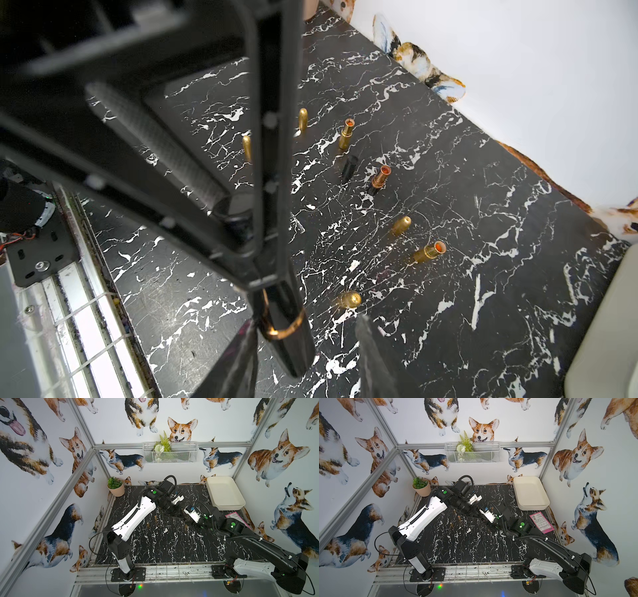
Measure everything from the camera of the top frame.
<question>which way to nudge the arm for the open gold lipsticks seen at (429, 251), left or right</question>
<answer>Right</answer>
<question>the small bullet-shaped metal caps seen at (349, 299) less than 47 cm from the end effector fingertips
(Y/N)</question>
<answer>Y</answer>
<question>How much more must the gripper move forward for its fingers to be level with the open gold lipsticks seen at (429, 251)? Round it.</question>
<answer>20 cm</answer>
